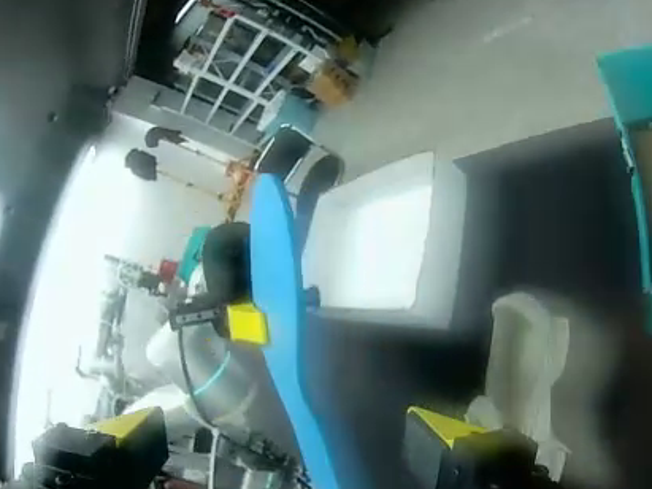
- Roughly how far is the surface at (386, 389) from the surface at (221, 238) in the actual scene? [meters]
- 0.42 m.
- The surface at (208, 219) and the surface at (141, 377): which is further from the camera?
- The surface at (208, 219).
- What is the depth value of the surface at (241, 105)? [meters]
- 4.67 m.
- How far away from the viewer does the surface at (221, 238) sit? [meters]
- 0.32 m.
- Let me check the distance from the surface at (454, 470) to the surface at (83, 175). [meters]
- 5.08 m.
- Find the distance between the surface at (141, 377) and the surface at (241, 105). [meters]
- 4.13 m.
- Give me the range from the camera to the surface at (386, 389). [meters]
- 0.56 m.
